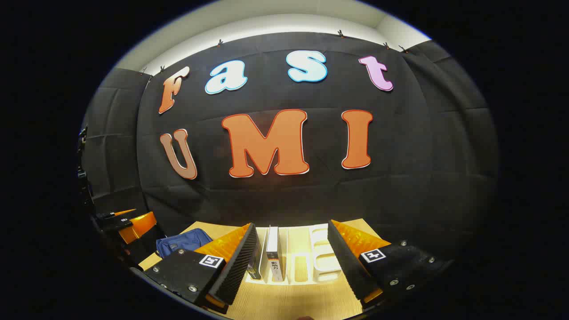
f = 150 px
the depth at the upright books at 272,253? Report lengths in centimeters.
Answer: It's roughly 30.2 centimeters from the lens.
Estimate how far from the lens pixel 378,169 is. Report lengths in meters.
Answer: About 0.640 meters from the camera.
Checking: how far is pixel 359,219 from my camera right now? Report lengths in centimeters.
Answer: It's about 72.8 centimeters away.
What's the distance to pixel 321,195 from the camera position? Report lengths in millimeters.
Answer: Close to 672 millimeters.
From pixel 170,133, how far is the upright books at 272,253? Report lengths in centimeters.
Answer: Straight line: 78.8 centimeters.
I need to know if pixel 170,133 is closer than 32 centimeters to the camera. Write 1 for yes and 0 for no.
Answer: 0
